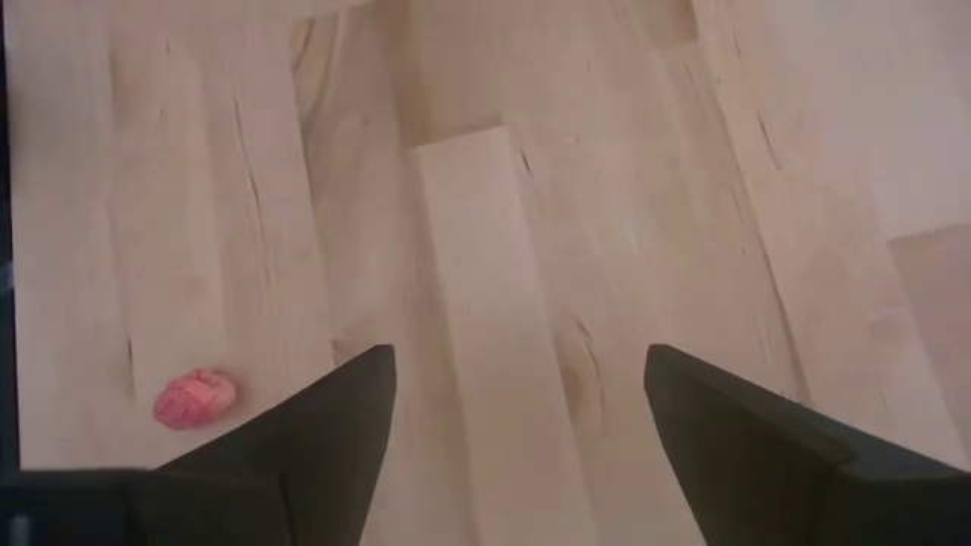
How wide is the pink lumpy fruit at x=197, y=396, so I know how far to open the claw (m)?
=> 0.022 m.
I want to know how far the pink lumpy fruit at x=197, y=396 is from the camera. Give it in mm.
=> 195 mm.
